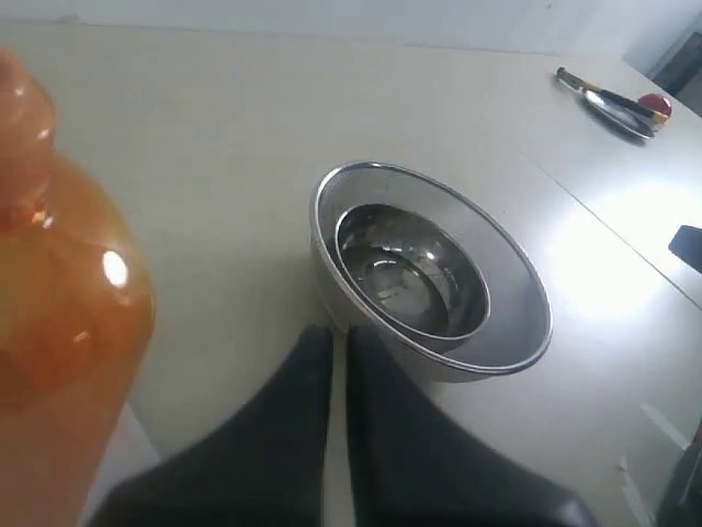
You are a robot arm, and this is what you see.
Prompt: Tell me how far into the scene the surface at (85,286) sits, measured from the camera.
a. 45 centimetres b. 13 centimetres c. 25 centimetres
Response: b. 13 centimetres

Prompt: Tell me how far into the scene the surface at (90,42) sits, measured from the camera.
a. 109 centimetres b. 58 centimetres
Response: b. 58 centimetres

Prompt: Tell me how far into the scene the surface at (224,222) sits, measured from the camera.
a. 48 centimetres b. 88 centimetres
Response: a. 48 centimetres

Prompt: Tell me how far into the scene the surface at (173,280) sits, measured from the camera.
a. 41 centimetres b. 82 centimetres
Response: a. 41 centimetres

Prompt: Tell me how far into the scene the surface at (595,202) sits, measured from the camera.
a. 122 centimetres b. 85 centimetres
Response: b. 85 centimetres

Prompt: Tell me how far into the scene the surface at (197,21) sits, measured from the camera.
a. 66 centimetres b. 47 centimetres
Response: a. 66 centimetres

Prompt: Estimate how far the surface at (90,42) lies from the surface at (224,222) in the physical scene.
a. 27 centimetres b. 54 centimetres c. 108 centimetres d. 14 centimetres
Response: a. 27 centimetres

